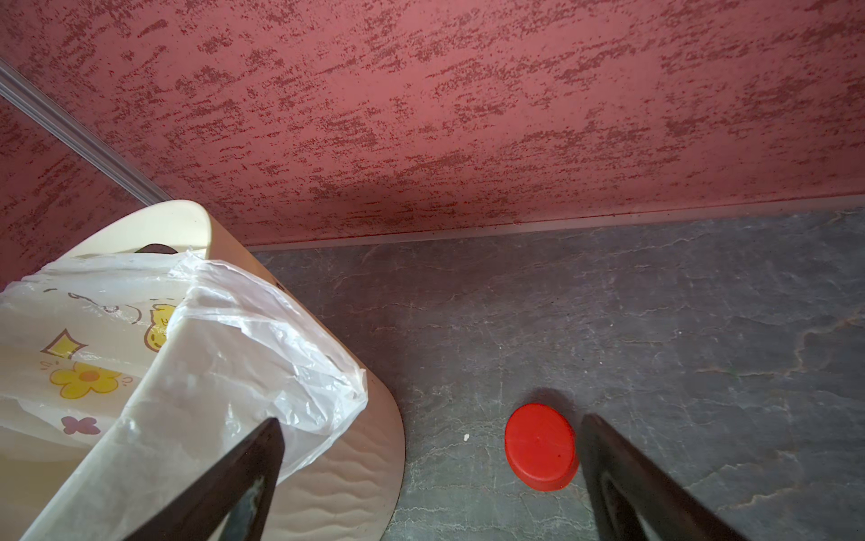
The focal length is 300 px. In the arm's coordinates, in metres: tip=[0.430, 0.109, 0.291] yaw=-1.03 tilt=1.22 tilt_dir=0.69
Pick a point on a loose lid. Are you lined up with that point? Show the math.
Loose lid: at (541, 447)
Spot straight below the gripper: (536, 517)
Offset right in the picture ≈ 0.018 m
Offset up in the picture ≈ 0.046 m
Picture right, in the arm's axes = (cos(yaw), sin(yaw)) = (cos(-1.03), sin(-1.03)) = (0.515, -0.857)
Picture up, in the arm's axes = (-sin(yaw), cos(yaw)) = (0.857, 0.515)
Move = offset right * picture right + offset up * picture up = 0.018 * (0.515, -0.857) + 0.046 * (0.857, 0.515) = (0.049, 0.008) m
New position = tip + move = (0.430, 0.109) + (0.049, 0.008) = (0.479, 0.117) m
Length of the move = sqrt(0.049^2 + 0.008^2) = 0.050 m
Lined up (within 0.02 m)? 0.050 >= 0.02, so no
